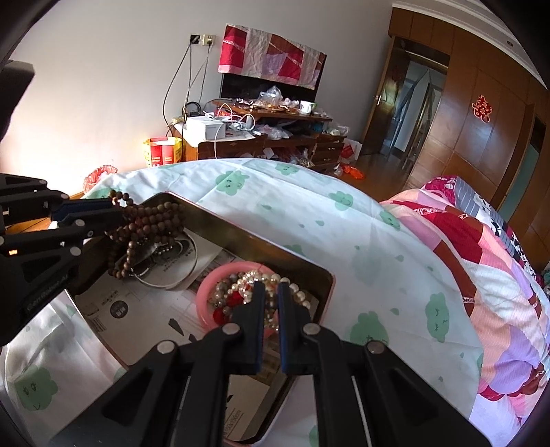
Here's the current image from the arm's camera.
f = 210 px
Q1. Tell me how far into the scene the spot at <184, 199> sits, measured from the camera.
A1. around 20 cm

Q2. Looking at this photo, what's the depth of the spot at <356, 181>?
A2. around 199 cm

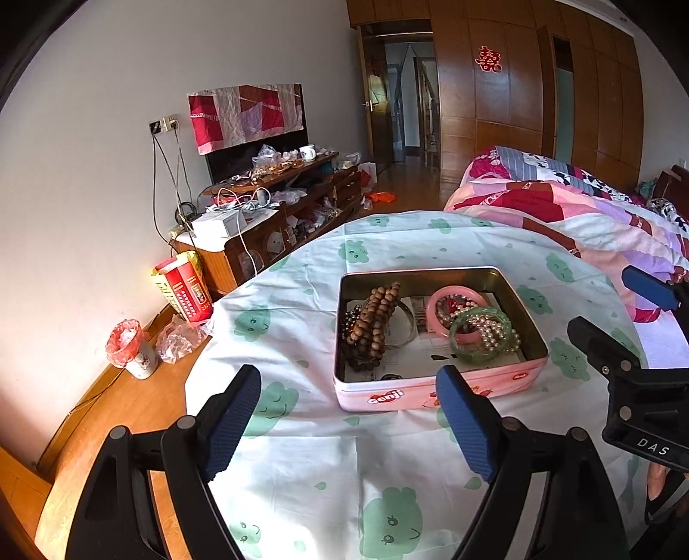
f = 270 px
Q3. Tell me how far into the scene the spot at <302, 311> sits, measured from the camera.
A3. around 32 cm

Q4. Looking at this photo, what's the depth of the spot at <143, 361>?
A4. around 90 cm

